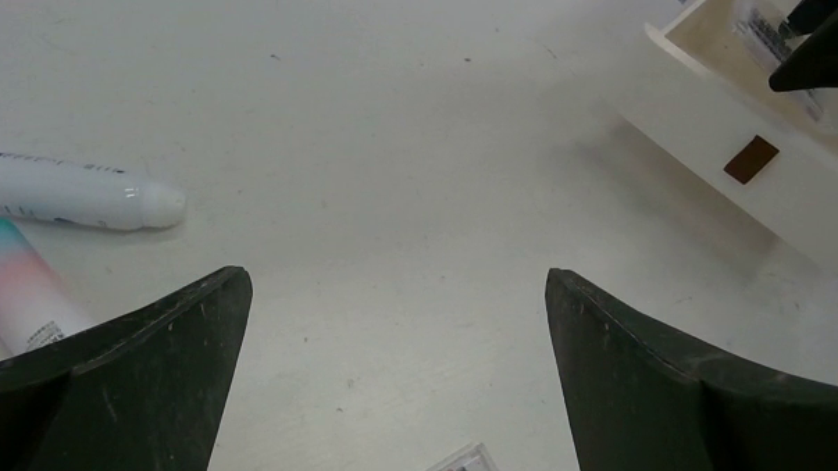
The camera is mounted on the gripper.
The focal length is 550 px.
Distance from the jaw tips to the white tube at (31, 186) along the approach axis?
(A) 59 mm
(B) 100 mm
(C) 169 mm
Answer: (C) 169 mm
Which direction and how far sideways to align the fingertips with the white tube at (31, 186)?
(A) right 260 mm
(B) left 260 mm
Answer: (B) left 260 mm
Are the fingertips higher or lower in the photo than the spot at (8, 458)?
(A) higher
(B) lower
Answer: (A) higher
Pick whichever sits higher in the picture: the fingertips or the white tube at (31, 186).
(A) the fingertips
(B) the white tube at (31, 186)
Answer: (B) the white tube at (31, 186)
